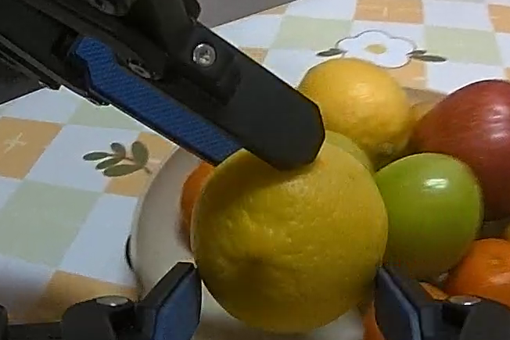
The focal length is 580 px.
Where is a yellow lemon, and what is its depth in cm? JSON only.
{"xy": [285, 247], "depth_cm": 12.7}
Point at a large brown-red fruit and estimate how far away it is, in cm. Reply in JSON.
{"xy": [485, 123], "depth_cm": 22.4}
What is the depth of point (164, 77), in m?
0.120
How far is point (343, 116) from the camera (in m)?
0.255
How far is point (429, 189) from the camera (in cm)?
19.7
